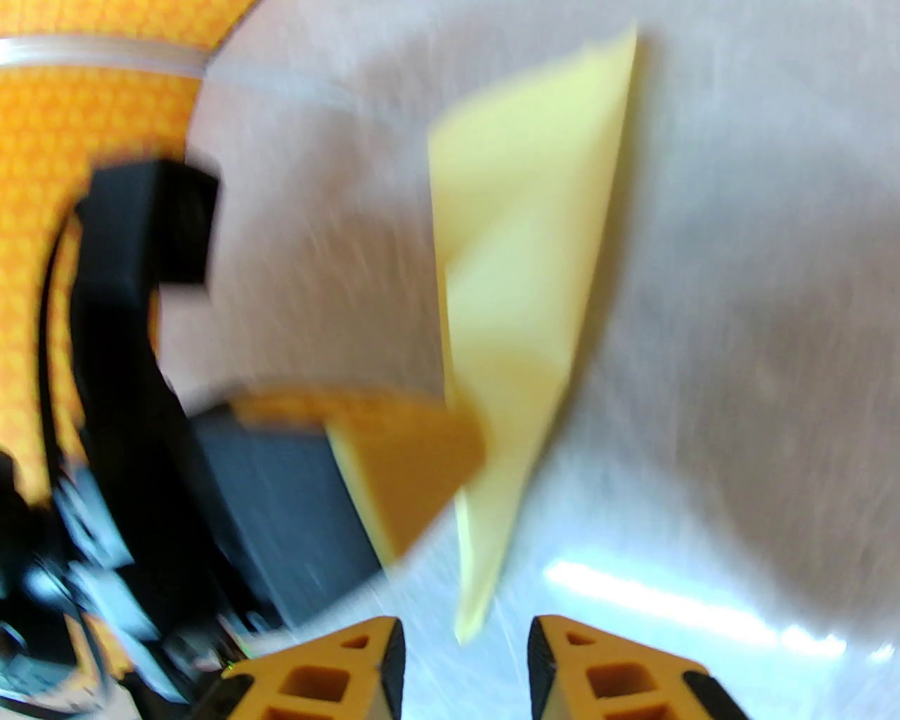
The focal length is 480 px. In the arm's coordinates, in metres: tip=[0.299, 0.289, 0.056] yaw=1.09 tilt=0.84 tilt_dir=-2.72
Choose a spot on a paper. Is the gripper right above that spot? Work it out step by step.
Paper: pixel (519, 280)
Where the gripper would land: (586, 550)
Gap right in the picture ≈ -0.021 m
Gap up in the picture ≈ 0.081 m
Picture right, in the arm's axes = (cos(yaw), sin(yaw)) = (cos(1.09), sin(1.09)) = (0.462, 0.887)
Picture up, in the arm's axes = (-sin(yaw), cos(yaw)) = (-0.887, 0.462)
Move = gap right × picture right + gap up × picture up = -0.021 × (0.462, 0.887) + 0.081 × (-0.887, 0.462) = (-0.082, 0.019) m
Target = tip + move = (0.299, 0.289) + (-0.082, 0.019) = (0.217, 0.308) m
Length of the move = √((-0.082)² + 0.019²) = 0.084 m
Lined up (within 0.02 m)? 0.084 ≥ 0.02, so no
